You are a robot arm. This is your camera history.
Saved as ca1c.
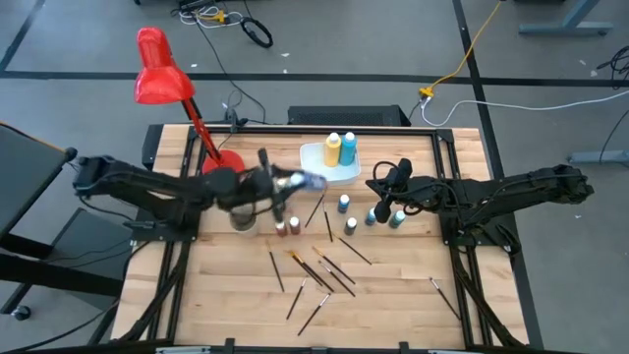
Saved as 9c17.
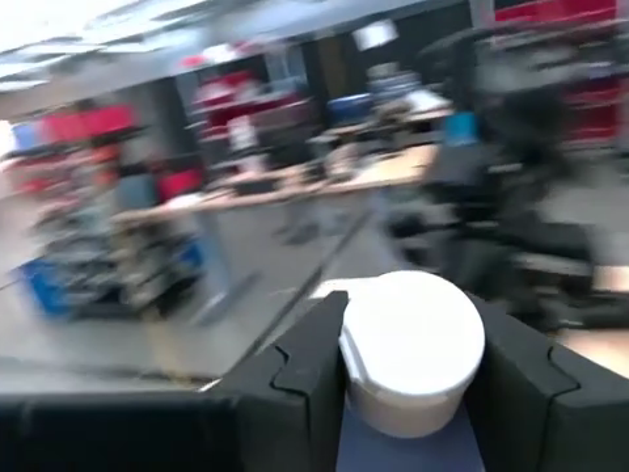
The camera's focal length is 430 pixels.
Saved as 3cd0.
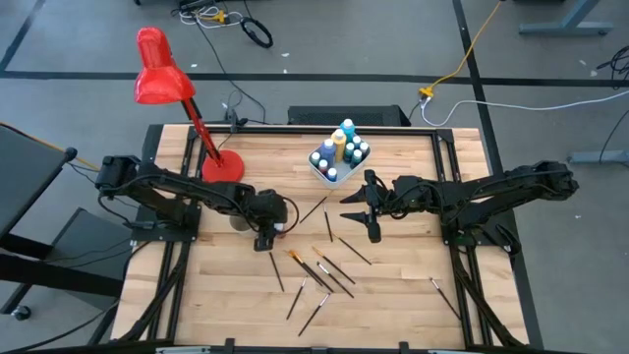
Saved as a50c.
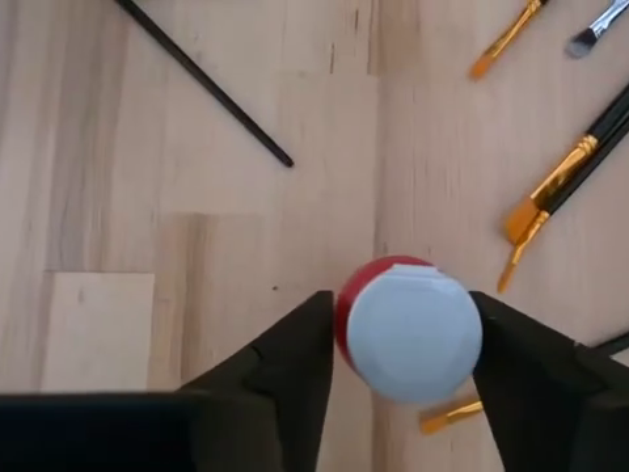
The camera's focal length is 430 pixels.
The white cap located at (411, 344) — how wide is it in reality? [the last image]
approximately 1.0 inches
